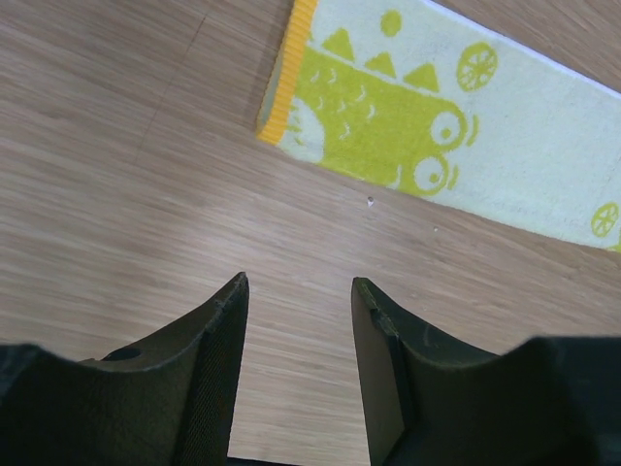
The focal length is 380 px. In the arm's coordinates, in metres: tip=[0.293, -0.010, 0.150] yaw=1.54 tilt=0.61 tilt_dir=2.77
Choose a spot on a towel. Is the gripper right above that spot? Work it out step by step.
Towel: pixel (395, 94)
Spot straight below the gripper: (260, 204)
Error right in the image ~ 0.097 m
Error up in the image ~ 0.076 m
Image right, in the arm's axes = (cos(yaw), sin(yaw)) = (cos(1.54), sin(1.54)) = (0.031, 1.000)
Image up, in the arm's axes = (-sin(yaw), cos(yaw)) = (-1.000, 0.031)
Move = error right * image right + error up * image up = 0.097 * (0.031, 1.000) + 0.076 * (-1.000, 0.031) = (-0.073, 0.099) m
Goal = tip + move = (0.293, -0.010) + (-0.073, 0.099) = (0.220, 0.089) m
Distance to move = sqrt((-0.073)**2 + 0.099**2) = 0.123 m
Lined up (within 0.02 m)? 0.123 >= 0.02, so no
